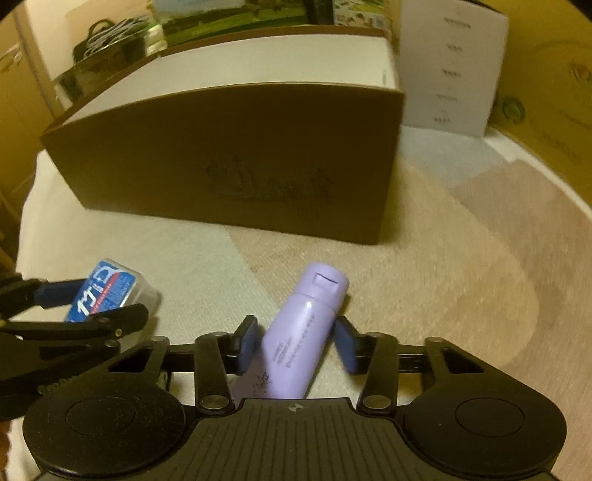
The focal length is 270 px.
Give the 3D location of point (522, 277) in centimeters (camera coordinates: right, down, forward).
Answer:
(18.1, 1.7, 16.5)

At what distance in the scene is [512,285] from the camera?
163 mm

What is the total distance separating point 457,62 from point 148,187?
1.126 ft

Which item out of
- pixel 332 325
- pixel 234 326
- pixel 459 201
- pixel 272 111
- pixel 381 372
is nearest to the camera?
pixel 381 372

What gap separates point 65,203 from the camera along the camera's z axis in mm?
285

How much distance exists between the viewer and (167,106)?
0.436ft

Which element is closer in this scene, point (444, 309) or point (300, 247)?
point (444, 309)

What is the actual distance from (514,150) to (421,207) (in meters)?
0.219

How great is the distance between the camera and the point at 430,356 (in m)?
0.076

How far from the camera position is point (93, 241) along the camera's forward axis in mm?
231

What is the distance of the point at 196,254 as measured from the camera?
0.683 ft

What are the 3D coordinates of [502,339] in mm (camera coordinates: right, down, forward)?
(140, 56, 142)

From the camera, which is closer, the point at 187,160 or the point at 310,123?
the point at 310,123

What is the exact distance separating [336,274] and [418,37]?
269 mm

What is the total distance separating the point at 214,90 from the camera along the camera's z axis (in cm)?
12.1

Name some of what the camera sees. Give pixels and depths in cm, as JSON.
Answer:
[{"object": "white carton", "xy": [451, 66], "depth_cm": 21.8}]

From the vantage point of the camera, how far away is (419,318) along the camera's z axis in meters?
0.161

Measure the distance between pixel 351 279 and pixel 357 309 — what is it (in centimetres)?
2.2
